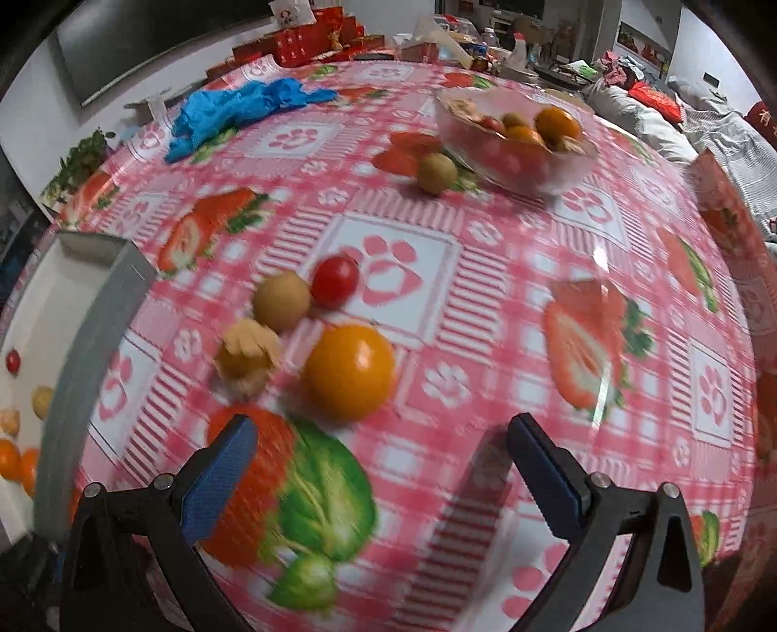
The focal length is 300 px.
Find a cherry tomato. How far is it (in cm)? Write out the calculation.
Pixel: (334, 281)
Opposite edges: (335, 254), (335, 310)
Span in pixels = 310 - 254 = 56 px
Real span ≈ 2.5 cm
Depth = focal length × real span / span in pixels = 300 × 2.5 / 56 = 13.4 cm
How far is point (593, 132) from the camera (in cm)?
24.8
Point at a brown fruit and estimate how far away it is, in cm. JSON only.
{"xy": [281, 301], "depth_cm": 11.8}
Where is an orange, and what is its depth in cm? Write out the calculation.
Pixel: (350, 372)
Opposite edges: (324, 415), (378, 331)
Span in pixels = √((378 - 324)² + (415 - 331)²) = 100 px
Real span ≈ 3.5 cm
Depth = focal length × real span / span in pixels = 300 × 3.5 / 100 = 10.5 cm
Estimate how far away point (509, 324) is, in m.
0.132
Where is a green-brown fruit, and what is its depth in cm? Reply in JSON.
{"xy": [437, 172], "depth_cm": 15.8}
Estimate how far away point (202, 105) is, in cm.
25.8
